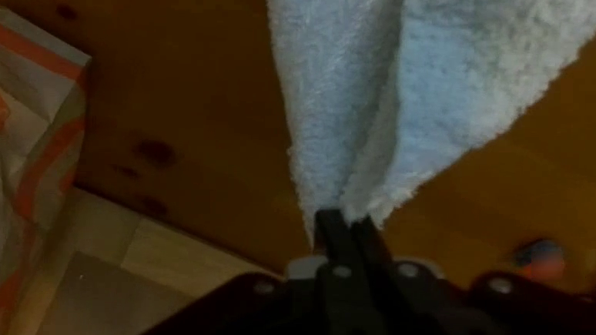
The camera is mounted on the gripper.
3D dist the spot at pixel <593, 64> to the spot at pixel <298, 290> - 16.8 centimeters
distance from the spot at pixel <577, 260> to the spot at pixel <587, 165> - 8.9 centimeters
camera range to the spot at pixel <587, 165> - 27.8 centimeters
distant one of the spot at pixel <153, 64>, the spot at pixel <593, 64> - The spot at pixel <153, 64>
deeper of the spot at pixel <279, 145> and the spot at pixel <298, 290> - The spot at pixel <279, 145>
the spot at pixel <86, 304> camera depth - 37.9 centimeters
